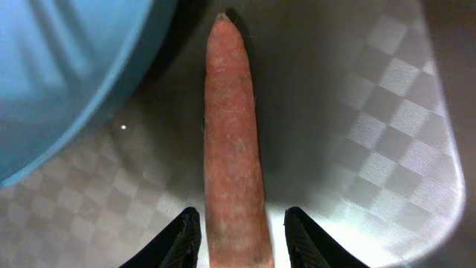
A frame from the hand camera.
Please say whether the orange carrot at pixel 230,133 appears left or right of the light blue cup at pixel 79,45 in the photo. Right
Quick check: if the gripper pushes 2 centimetres straight ahead, do the fingertips go beyond the light blue cup at pixel 79,45? No
If the gripper has to avoid the orange carrot at pixel 230,133, which way should it move vertically in the image, up or down? Down
Moving 3 centimetres along the pointing direction, do the gripper's fingertips undershoot the orange carrot at pixel 230,133? No
